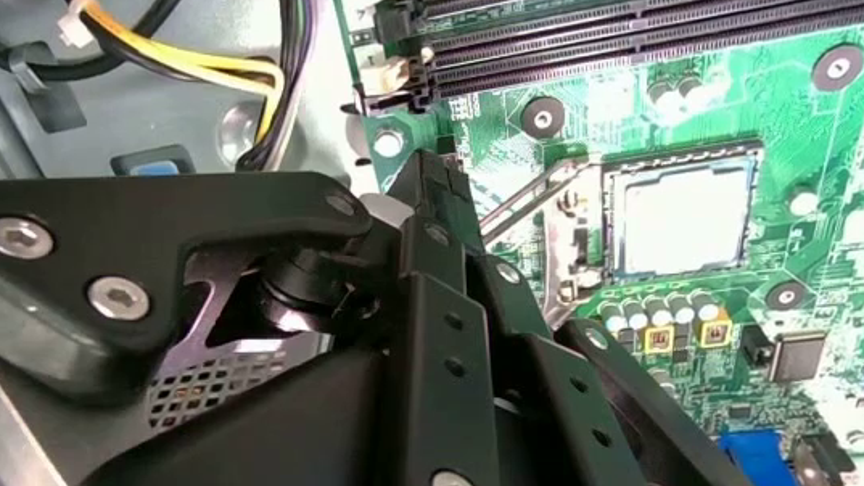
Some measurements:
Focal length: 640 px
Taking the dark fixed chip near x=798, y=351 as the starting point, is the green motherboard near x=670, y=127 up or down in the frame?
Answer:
up
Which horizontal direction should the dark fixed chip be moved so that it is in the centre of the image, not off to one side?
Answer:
left
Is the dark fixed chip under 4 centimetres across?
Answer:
yes
